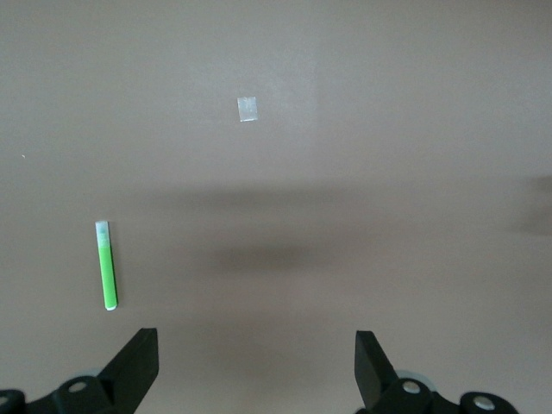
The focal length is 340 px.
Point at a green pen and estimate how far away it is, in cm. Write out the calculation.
Location: (102, 226)
Endpoints: (101, 221), (112, 310)
Size in pixels = sqrt((112 - 101)^2 + (310 - 221)^2) = 90 px
Physical size: about 13.4 cm
Distance from the camera = focal length * physical size / size in pixels = 340 * 13.4 / 90 = 50.6 cm
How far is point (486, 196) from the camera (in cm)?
48.2
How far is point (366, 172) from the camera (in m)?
0.466
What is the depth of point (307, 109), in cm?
44.4
